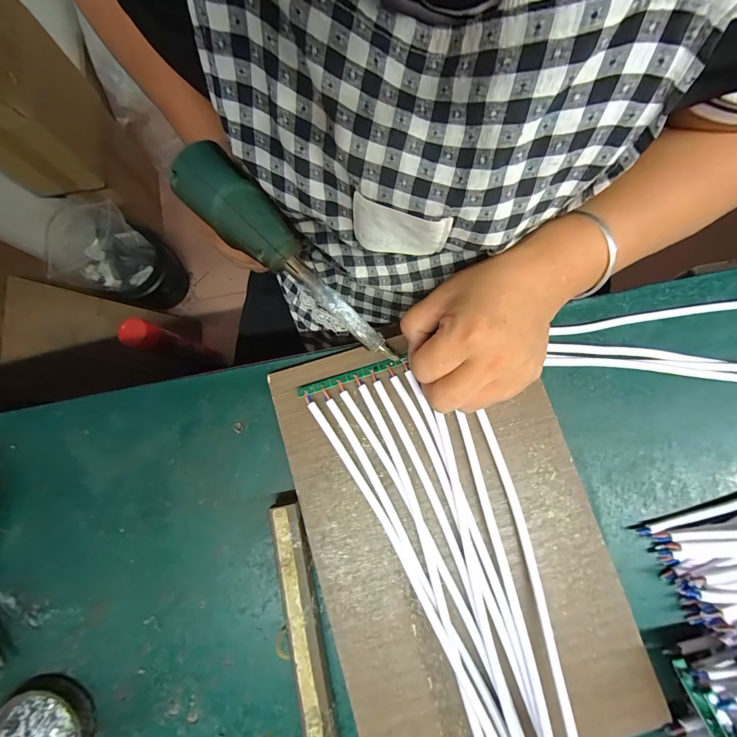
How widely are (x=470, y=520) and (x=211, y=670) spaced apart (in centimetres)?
21.2

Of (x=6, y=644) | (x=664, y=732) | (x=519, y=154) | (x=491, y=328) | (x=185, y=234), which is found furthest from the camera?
(x=185, y=234)

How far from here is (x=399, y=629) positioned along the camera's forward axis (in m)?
0.23

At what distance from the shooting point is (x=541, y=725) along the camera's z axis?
0.19 metres

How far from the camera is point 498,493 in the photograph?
24.1 centimetres

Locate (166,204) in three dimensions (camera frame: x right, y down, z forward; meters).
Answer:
(-0.624, -0.507, 1.015)

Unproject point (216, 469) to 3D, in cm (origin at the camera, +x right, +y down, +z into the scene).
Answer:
(-11.8, 7.8, 25.6)

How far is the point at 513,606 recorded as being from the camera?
215 mm

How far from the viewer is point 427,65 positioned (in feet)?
0.52

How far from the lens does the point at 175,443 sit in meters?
0.26

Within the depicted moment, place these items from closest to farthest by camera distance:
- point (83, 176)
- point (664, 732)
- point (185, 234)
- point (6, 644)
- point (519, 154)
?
point (519, 154) → point (664, 732) → point (6, 644) → point (83, 176) → point (185, 234)

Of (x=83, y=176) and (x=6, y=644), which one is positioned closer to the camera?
(x=6, y=644)

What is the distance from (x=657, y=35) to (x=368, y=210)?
13.3 cm

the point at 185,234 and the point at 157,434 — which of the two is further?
the point at 185,234

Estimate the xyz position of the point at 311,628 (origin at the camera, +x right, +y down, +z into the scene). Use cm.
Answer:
(-3.8, 17.5, 22.2)

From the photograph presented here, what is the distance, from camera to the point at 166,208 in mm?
1015

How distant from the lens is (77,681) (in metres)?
0.23

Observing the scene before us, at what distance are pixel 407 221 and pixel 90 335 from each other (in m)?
0.86

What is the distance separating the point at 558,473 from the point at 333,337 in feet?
0.79

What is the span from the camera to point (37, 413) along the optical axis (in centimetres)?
25.9

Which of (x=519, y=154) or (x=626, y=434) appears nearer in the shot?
(x=519, y=154)

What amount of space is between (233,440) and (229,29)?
9.60 inches

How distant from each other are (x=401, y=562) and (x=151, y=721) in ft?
0.67
